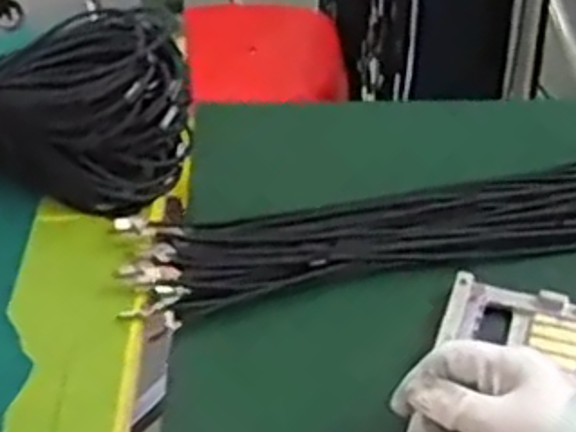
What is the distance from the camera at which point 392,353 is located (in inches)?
25.20

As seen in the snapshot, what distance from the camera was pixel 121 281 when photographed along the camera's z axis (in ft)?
2.242

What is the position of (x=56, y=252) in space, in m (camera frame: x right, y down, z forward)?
(-0.155, 0.024, 0.704)

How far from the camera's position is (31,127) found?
73.1cm

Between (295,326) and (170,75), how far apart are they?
0.202 metres

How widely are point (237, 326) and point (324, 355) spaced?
0.204ft

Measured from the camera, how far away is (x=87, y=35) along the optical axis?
2.405 ft

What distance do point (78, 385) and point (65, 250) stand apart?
116 mm

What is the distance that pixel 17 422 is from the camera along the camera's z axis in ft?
1.990

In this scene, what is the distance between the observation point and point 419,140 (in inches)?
32.93

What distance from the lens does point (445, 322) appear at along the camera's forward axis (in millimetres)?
665

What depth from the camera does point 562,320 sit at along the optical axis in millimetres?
664

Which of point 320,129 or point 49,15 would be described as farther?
point 49,15

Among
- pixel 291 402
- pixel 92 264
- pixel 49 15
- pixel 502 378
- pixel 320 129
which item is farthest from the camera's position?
pixel 49 15

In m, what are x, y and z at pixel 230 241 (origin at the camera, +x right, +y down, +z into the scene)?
(-0.040, 0.018, 0.721)

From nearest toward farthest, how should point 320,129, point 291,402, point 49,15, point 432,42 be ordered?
point 291,402 → point 320,129 → point 432,42 → point 49,15

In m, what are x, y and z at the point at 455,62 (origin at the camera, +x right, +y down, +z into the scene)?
(0.226, -0.206, 1.331)

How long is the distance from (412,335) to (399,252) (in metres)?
0.078

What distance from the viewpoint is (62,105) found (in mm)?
717

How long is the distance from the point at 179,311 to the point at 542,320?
0.242 m

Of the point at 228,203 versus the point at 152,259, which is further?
the point at 228,203

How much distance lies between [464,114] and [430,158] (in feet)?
0.152

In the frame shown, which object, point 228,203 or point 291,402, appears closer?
point 291,402
